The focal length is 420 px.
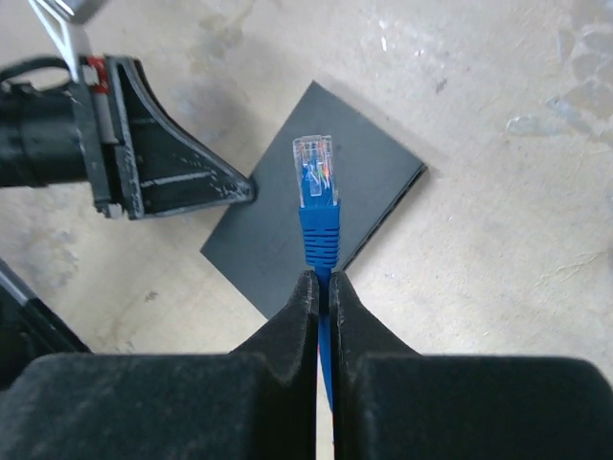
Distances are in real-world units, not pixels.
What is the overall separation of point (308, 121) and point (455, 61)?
0.108 m

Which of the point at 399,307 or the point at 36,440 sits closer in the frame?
the point at 36,440

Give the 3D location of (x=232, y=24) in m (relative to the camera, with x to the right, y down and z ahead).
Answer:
(-0.061, -0.170, 0.349)

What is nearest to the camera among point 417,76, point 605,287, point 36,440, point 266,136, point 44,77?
point 36,440

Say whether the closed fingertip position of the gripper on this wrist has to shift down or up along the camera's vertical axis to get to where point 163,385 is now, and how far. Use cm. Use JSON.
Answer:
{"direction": "up", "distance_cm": 1.6}

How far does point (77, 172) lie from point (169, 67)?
0.520 ft

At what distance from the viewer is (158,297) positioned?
1.270 feet

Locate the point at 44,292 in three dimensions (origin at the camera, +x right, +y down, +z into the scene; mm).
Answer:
(-277, 67, 451)

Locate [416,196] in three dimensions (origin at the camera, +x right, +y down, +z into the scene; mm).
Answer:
(78, -23, 290)

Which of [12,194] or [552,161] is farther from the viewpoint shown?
[12,194]

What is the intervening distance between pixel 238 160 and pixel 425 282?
0.590 feet

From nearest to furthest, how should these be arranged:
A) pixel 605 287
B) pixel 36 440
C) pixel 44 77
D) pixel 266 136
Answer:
pixel 36 440, pixel 605 287, pixel 266 136, pixel 44 77

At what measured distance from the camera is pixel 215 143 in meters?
0.358

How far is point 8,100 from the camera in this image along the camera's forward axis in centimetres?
25.0

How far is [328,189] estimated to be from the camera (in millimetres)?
132

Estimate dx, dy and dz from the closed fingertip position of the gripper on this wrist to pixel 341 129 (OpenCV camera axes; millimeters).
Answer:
(18, -97, 139)

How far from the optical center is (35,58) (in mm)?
241

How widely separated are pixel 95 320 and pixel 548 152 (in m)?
0.423

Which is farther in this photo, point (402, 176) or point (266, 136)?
point (266, 136)

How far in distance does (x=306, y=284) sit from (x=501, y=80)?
0.221 m

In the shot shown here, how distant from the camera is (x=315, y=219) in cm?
13.5

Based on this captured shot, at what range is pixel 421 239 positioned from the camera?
0.948ft

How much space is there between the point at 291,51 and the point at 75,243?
0.289 meters

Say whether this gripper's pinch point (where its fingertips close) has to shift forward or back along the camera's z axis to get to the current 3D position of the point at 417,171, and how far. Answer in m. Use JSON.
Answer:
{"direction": "forward", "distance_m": 0.118}

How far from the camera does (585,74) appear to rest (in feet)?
0.807

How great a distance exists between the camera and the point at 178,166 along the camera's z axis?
28.5cm

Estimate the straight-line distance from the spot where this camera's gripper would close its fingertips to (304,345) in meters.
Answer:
0.066
